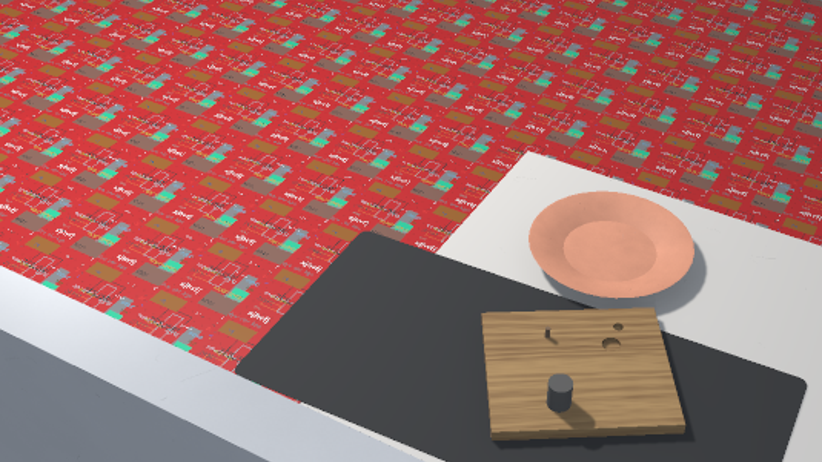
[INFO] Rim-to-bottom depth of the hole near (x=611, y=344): 0.5 centimeters
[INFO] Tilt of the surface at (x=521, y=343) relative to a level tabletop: 0 deg
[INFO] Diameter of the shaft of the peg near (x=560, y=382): 2.4 centimeters
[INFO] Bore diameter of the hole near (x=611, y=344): 2.0 centimeters
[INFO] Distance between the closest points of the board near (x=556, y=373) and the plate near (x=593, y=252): 1.2 centimeters
